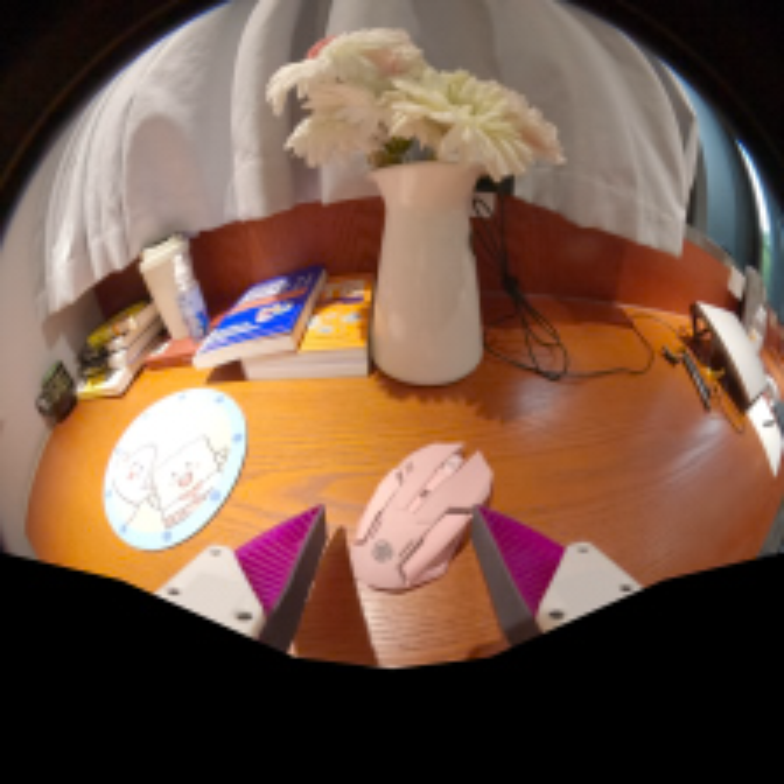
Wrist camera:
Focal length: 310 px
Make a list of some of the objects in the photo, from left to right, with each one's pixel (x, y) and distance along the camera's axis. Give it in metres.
1. round cartoon coaster: [180, 460], 0.253 m
2. blue book: [271, 316], 0.342 m
3. white artificial flower: [320, 138], 0.173 m
4. yellow book: [337, 330], 0.345 m
5. pink computer mouse: [411, 530], 0.169 m
6. white vase: [425, 320], 0.281 m

